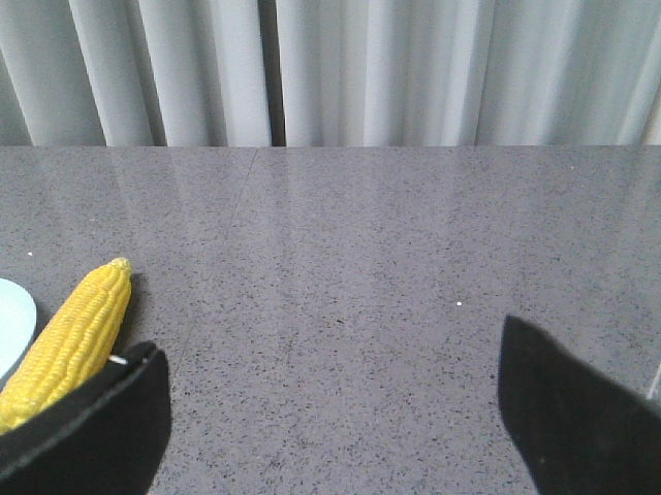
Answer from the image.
Between the spot at <228, 304> and the spot at <433, 73>, what's closest to the camera?
(A) the spot at <433, 73>
(B) the spot at <228, 304>
Answer:
(B)
Where along the depth axis is the spot at <372, 135>, counting from the camera?
(A) 72 cm
(B) 103 cm
Answer:
(A)
Measure the spot at <228, 304> to the spot at <265, 306>, straight line.
(A) 2 cm
(B) 1 cm
(C) 6 cm
(D) 3 cm
Answer:
(D)
Out of the spot at <265, 306> and the spot at <427, 171>, which one is the farther away?
(A) the spot at <265, 306>
(B) the spot at <427, 171>
Answer:
(B)
Estimate, in the real 3D scene, the distance from the spot at <427, 171> to the spot at <372, 135>.
(A) 24 cm
(B) 11 cm
(C) 5 cm
(D) 2 cm
Answer:
(B)
If I'm looking through this camera, how far away is the spot at <61, 15>?
(A) 66 cm
(B) 36 cm
Answer:
(A)
Report the depth value at the spot at <231, 140>.
(A) 51 cm
(B) 75 cm
(C) 24 cm
(D) 35 cm
Answer:
(B)
dist the spot at <231, 140> to the spot at <433, 73>?
(A) 13 cm
(B) 20 cm
(C) 30 cm
(D) 9 cm
Answer:
(C)
